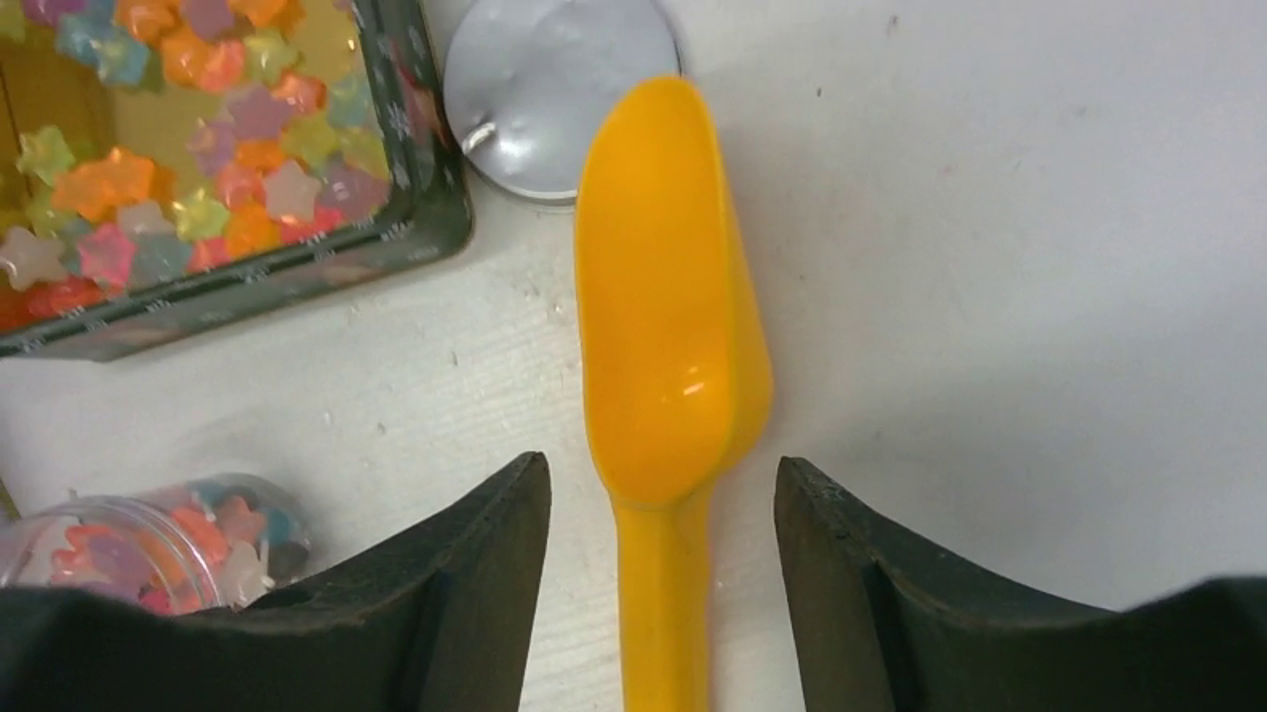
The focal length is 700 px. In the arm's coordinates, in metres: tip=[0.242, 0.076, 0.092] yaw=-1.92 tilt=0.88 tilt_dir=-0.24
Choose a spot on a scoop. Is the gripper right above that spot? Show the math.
Scoop: at (671, 328)
Spot straight below the gripper: (683, 447)
Offset right in the image ≈ -0.004 m
Offset up in the image ≈ 0.034 m
Image right, in the arm's axes = (cos(yaw), sin(yaw)) = (cos(-1.92), sin(-1.92)) = (-0.342, -0.940)
Image up, in the arm's axes = (-sin(yaw), cos(yaw)) = (0.940, -0.342)
Move = offset right * image right + offset up * image up = -0.004 * (-0.342, -0.940) + 0.034 * (0.940, -0.342) = (0.033, -0.008) m
Target = tip + move = (0.242, 0.076) + (0.033, -0.008) = (0.275, 0.068) m
Distance to move = sqrt(0.033^2 + (-0.008)^2) = 0.034 m
Lined up (within 0.02 m)? 0.034 >= 0.02, so no
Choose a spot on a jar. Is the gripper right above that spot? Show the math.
Jar: at (186, 548)
Spot straight below the gripper: (683, 447)
Offset right in the image ≈ -0.155 m
Offset up in the image ≈ -0.034 m
Image right, in the arm's axes = (cos(yaw), sin(yaw)) = (cos(-1.92), sin(-1.92)) = (-0.342, -0.940)
Image up, in the arm's axes = (-sin(yaw), cos(yaw)) = (0.940, -0.342)
Move = offset right * image right + offset up * image up = -0.155 * (-0.342, -0.940) + (-0.034) * (0.940, -0.342) = (0.021, 0.157) m
Target = tip + move = (0.242, 0.076) + (0.021, 0.157) = (0.263, 0.233) m
Distance to move = sqrt(0.021^2 + 0.157^2) = 0.158 m
Lined up (within 0.02 m)? 0.158 >= 0.02, so no
